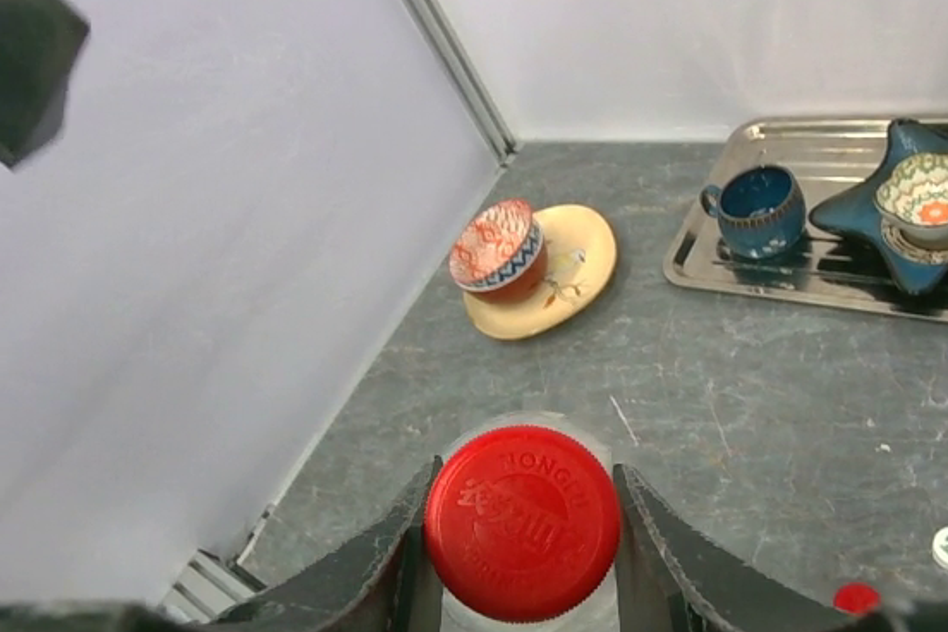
how wide is the red cap at pixel (522, 507), more than 1.8 centimeters? Return JSON.
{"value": true}
Along the viewing direction, how far away is the red cap at pixel (522, 507)? (Unit: centimeters) Return JSON.
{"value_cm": 10.7}
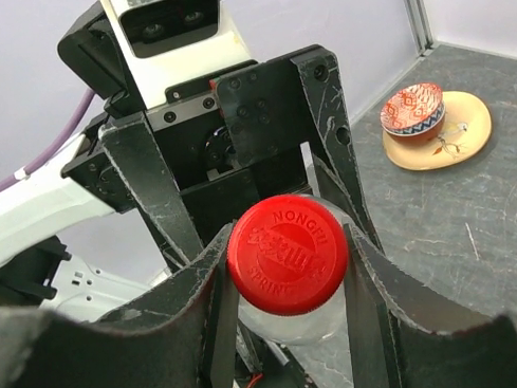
Along the viewing direction, how far away is the red cap at pixel (288, 246)? (Unit: centimeters) Return JSON.
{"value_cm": 10.7}
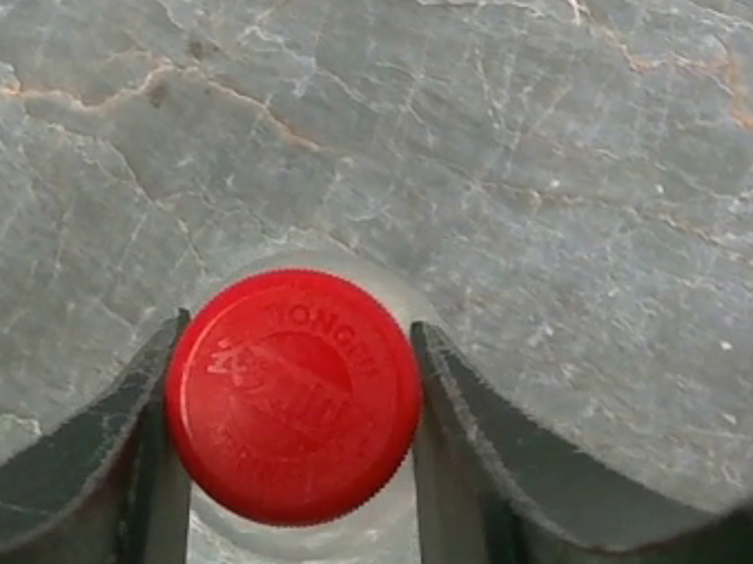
Along the viewing direction, how far away is the red cap at pixel (295, 382)? (Unit: centimeters) Return JSON.
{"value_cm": 11.4}
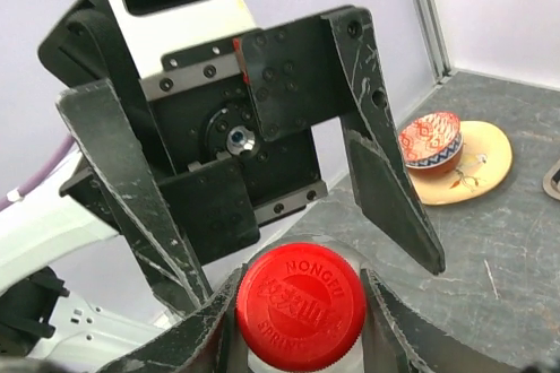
Along the viewing direction, how far away is the red cap at pixel (301, 296)? (Unit: centimeters) Return JSON.
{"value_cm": 10.6}
